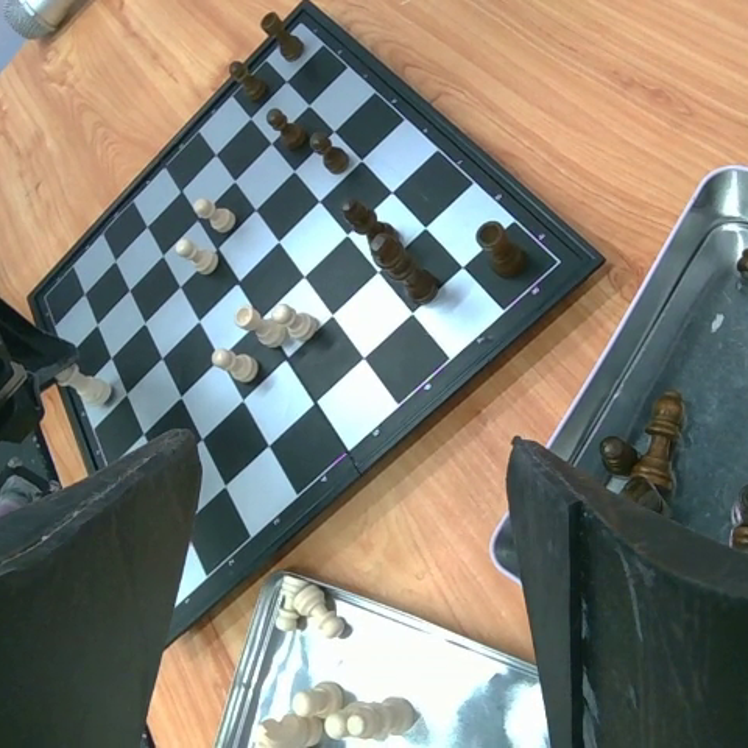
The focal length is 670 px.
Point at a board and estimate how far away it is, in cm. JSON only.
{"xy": [298, 429], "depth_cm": 36.6}
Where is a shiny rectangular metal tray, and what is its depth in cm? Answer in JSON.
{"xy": [468, 686], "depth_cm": 30.1}
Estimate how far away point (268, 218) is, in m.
0.426
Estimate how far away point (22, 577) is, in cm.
7.6
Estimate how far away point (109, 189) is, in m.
0.562
